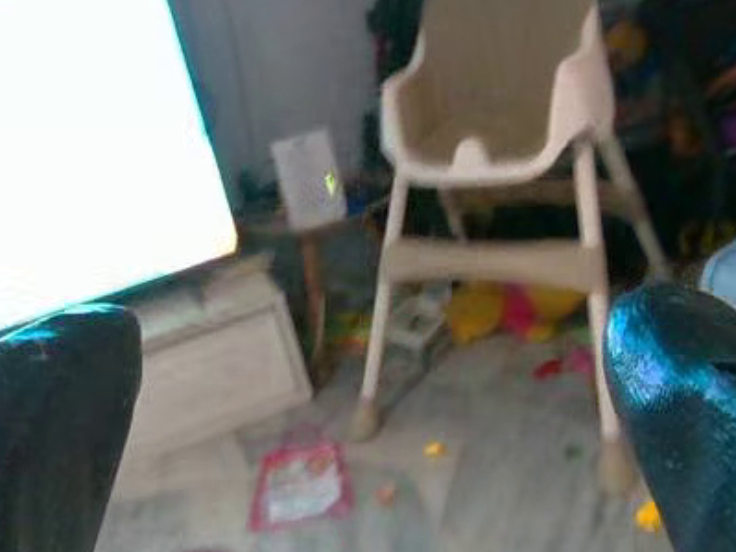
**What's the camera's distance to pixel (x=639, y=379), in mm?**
About 90 mm from the camera.

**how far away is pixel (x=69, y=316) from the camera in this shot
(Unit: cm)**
The depth is 8.6 cm.

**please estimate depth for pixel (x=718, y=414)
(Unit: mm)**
Close to 74 mm.

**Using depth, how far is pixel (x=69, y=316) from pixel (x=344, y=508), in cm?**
About 128.5 cm, straight-line.

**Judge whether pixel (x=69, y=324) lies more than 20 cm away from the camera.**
No

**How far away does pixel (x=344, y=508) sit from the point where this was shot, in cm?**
Roughly 130.6 cm from the viewpoint.

